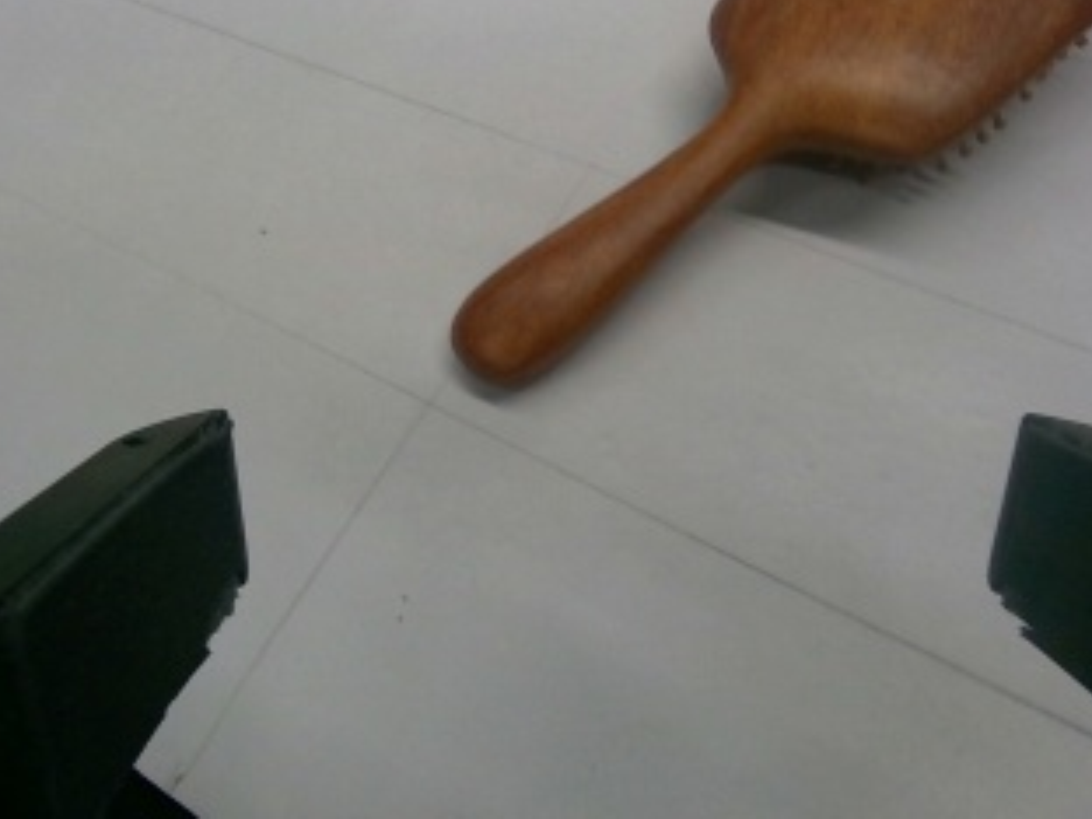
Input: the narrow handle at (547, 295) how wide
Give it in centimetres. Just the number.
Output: 2.3
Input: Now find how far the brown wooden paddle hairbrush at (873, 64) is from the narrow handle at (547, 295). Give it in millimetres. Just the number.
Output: 103
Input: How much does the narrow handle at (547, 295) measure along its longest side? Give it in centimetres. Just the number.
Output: 10.0
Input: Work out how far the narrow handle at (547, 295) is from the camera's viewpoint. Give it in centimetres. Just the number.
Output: 19.7
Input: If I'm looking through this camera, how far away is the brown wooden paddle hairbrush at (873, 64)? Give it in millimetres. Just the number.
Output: 196
